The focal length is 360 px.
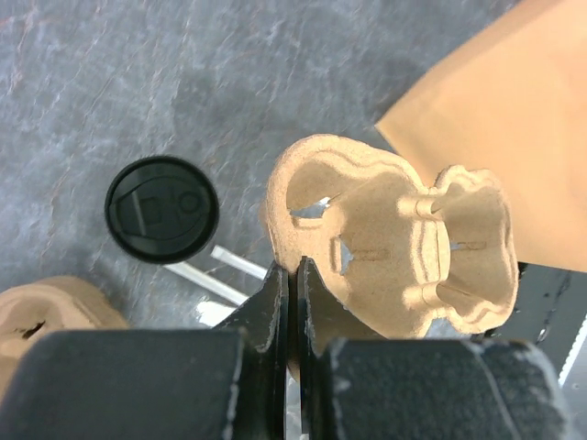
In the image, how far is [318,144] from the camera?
0.461ft

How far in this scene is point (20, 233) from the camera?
1.146 feet

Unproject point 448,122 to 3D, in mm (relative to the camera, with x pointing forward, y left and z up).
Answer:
(323, -135, 89)

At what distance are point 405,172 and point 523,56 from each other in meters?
0.150

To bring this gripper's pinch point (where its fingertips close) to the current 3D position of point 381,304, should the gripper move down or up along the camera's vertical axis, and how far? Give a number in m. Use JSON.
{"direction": "down", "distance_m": 0.025}

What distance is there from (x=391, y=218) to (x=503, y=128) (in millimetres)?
166

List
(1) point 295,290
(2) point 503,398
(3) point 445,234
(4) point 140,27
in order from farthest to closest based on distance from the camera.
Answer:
(4) point 140,27 > (3) point 445,234 > (1) point 295,290 > (2) point 503,398

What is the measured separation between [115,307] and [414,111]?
0.361 m

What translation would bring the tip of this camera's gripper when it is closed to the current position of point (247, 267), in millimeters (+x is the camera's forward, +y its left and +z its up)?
(242, 54, -31)

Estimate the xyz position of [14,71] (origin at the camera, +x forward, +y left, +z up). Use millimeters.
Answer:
(352, 281, 148)

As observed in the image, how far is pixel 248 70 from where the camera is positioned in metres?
0.400

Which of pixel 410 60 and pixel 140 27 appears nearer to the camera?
pixel 140 27

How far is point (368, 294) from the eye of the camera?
193 millimetres

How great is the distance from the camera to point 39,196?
35.4cm

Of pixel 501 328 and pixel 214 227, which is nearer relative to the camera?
pixel 214 227

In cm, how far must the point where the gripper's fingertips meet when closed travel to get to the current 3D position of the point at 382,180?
5.9

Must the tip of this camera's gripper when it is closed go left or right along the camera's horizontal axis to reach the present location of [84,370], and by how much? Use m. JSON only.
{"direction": "left", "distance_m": 0.017}

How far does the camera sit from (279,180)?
0.132 meters

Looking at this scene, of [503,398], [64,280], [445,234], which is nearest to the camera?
[503,398]

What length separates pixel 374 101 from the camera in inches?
16.95

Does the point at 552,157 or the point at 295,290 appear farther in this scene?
the point at 552,157

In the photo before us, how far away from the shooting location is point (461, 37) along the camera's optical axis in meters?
0.458

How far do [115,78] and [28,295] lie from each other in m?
0.230

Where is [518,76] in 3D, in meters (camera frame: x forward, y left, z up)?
(0.248, -0.154, 0.101)

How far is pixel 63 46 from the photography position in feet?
1.187

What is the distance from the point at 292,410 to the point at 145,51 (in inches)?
15.41

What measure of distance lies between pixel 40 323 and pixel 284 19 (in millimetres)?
390
